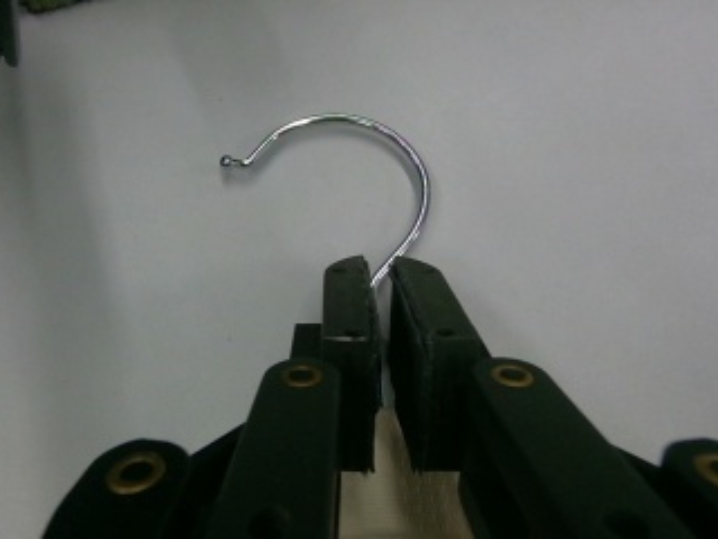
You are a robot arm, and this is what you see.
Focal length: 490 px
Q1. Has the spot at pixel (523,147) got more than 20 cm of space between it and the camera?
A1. Nope.

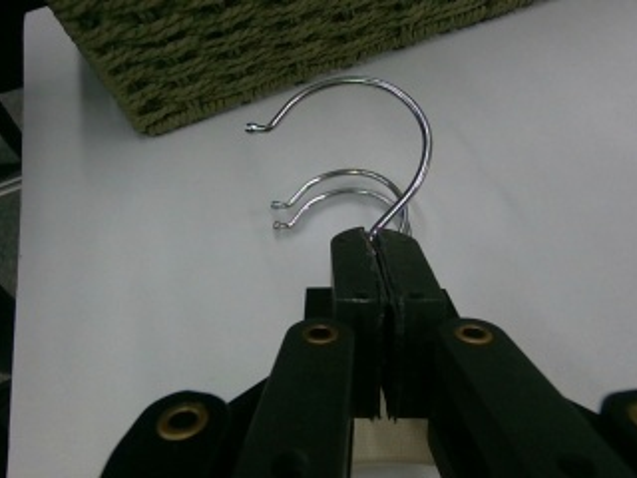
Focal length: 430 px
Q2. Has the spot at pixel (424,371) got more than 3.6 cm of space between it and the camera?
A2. Yep.

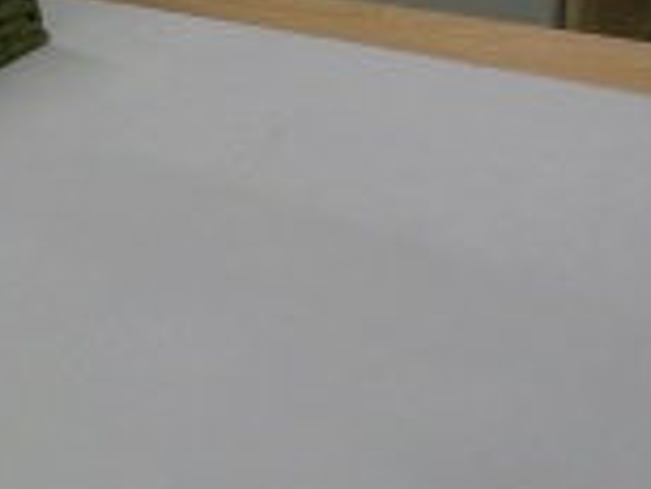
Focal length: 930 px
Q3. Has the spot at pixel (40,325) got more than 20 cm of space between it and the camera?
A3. Yep.

